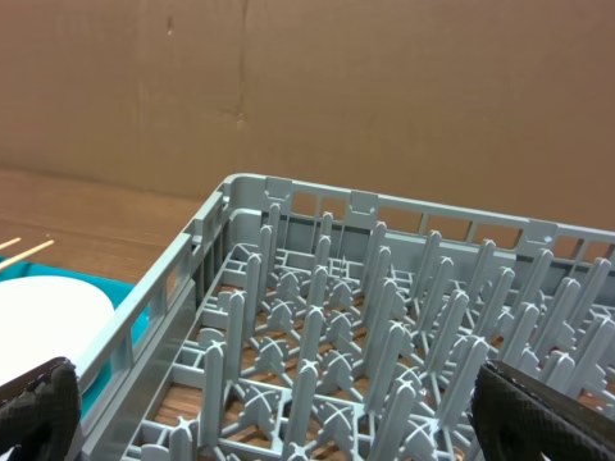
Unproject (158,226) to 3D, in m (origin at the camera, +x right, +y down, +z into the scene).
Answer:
(-0.198, -0.006, 0.537)

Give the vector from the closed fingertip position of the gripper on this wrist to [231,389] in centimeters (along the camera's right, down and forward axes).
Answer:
(-4.8, 8.1, 20.2)

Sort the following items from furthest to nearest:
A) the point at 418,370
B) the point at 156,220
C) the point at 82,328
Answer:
the point at 156,220, the point at 418,370, the point at 82,328

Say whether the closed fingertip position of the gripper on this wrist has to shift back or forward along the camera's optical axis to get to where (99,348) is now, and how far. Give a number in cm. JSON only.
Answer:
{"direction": "forward", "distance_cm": 10.1}

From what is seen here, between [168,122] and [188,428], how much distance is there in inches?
18.02

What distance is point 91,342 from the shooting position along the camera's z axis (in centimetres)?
20.1

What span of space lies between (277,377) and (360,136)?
0.361 metres

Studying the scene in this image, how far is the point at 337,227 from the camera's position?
0.469 meters

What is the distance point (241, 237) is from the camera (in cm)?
46.4

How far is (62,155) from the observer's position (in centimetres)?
62.0

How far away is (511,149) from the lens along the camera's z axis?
0.562 metres

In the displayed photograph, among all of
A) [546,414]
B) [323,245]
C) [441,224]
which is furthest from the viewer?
[441,224]

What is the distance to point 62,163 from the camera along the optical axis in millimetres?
626

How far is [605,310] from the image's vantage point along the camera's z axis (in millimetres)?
470

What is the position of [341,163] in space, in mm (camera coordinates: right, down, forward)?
(46, -94, 588)

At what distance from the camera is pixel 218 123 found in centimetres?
57.9

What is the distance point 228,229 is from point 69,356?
0.215m

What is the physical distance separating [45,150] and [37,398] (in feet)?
2.201

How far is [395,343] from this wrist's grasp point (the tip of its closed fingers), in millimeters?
192

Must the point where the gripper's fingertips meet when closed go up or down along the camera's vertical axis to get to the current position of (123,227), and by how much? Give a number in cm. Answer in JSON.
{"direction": "up", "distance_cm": 3.9}

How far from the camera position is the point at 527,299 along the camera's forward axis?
0.434 meters

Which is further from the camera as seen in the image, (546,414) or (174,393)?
(174,393)

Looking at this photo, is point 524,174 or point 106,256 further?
point 524,174

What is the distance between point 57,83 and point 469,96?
0.571 meters

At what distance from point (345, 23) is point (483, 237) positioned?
1.008ft

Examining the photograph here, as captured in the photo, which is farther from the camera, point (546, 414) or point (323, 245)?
point (323, 245)

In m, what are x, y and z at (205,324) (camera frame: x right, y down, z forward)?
(-0.092, 0.084, 0.367)
